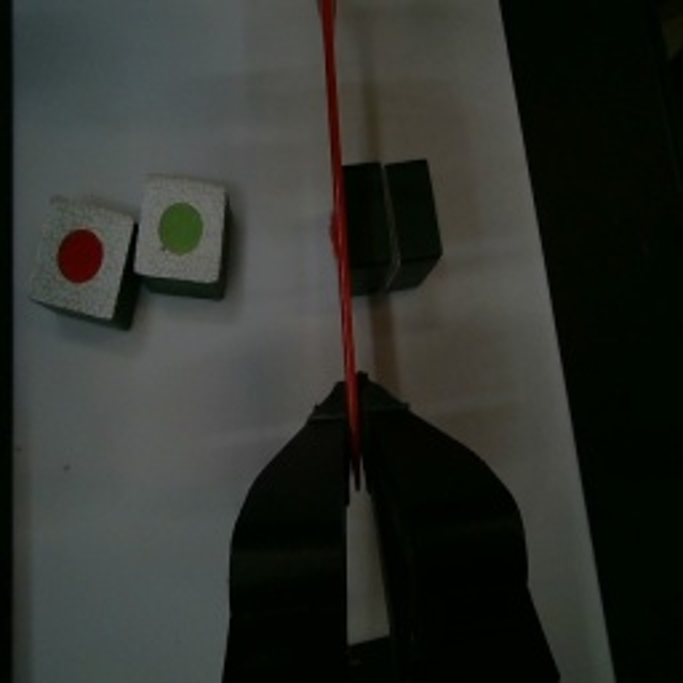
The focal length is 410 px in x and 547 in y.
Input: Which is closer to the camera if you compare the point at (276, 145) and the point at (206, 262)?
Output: The point at (206, 262).
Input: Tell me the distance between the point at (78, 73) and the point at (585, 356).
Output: 27.2 cm.
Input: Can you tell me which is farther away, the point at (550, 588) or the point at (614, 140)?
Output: The point at (614, 140).
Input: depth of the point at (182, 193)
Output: 17.2 cm.
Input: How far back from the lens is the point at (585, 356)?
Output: 20.1 cm.
